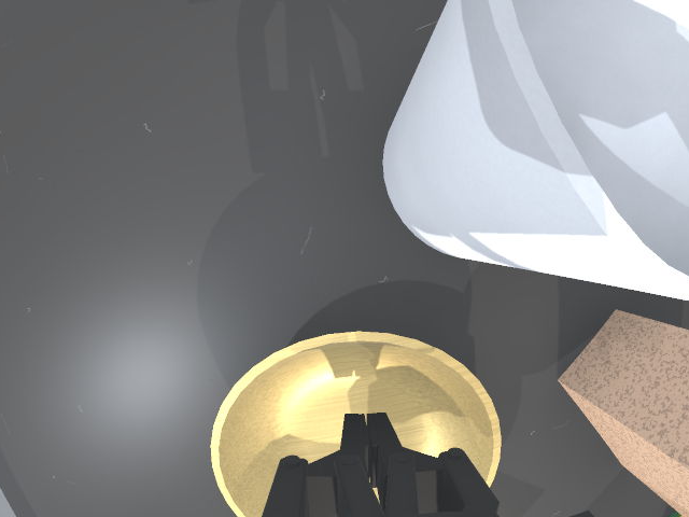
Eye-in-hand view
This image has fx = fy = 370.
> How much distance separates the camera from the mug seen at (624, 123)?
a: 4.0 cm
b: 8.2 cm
b
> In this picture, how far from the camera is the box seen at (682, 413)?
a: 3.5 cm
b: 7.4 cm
b
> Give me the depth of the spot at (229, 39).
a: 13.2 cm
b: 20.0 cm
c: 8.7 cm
a
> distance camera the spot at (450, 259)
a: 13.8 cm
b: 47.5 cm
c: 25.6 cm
a
